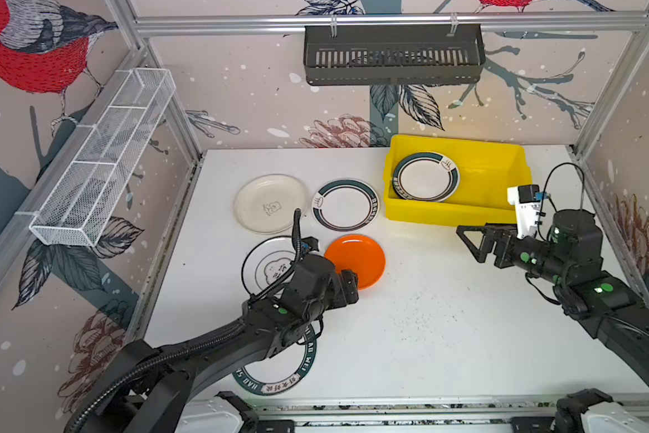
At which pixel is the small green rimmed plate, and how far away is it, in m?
(343, 205), 1.110 m
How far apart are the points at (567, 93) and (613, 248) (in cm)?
43.9
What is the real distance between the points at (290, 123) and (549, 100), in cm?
76.5
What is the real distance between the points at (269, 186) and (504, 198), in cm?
67.7
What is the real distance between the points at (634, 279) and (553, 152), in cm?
41.9
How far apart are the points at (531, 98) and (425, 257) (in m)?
0.563
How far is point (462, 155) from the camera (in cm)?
116.1
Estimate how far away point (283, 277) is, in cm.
69.0
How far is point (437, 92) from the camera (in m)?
1.154
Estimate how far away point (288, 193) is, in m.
1.135
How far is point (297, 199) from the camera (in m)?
1.132
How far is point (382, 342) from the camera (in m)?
0.877
